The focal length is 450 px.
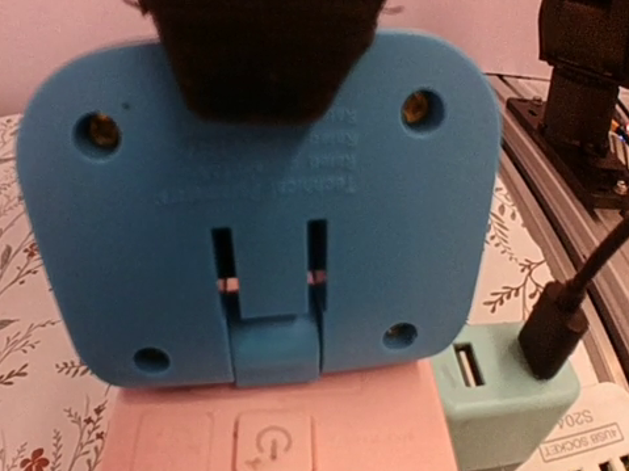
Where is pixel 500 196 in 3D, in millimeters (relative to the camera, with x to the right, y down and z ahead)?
(130, -28, 295)

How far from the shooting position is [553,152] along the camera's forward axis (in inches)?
13.08

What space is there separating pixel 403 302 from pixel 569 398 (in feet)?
0.185

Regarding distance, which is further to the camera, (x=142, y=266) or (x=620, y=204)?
(x=620, y=204)

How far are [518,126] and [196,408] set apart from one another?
410 millimetres

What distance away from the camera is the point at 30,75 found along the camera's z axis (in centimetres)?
55.3

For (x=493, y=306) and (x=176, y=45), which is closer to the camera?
(x=176, y=45)

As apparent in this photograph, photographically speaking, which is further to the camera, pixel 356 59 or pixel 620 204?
pixel 620 204

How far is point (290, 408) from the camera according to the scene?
2.75 inches

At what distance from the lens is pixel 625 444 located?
0.115 m

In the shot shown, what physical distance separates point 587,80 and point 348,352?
34.3 cm

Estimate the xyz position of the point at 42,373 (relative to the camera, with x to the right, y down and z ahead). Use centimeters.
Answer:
(-12.8, 6.5, 17.9)

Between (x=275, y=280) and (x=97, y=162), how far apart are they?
0.092ft

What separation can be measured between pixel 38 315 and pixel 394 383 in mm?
213

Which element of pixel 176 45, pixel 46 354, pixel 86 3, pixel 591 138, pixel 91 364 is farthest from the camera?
pixel 86 3

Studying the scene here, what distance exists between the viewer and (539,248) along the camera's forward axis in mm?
246

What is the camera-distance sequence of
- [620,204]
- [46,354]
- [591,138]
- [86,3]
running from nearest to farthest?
[46,354] < [620,204] < [591,138] < [86,3]

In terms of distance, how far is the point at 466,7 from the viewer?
0.494m

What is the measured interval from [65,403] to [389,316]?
0.169 m

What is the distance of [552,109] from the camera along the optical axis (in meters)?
0.340

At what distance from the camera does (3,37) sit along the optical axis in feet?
1.685

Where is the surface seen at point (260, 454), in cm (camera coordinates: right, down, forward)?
(-0.8, 3.3, 6.2)

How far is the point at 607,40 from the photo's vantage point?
0.850 ft
